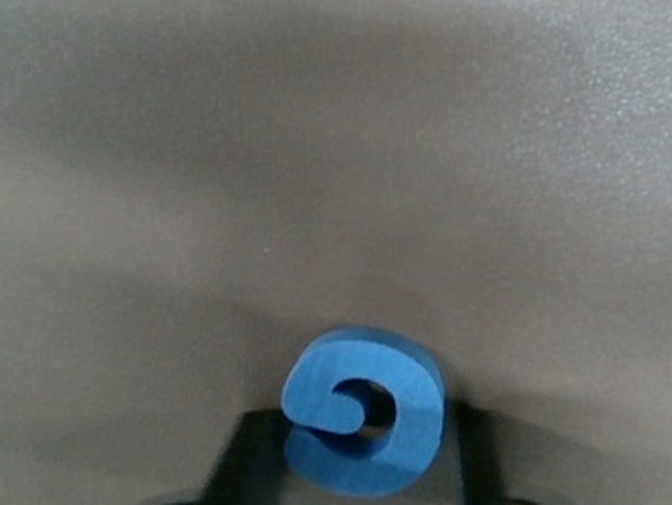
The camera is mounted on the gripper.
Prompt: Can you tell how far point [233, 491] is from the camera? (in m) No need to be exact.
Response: 0.14 metres

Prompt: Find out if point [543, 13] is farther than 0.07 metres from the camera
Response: yes

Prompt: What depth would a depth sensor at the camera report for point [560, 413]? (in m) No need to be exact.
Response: 0.15 metres

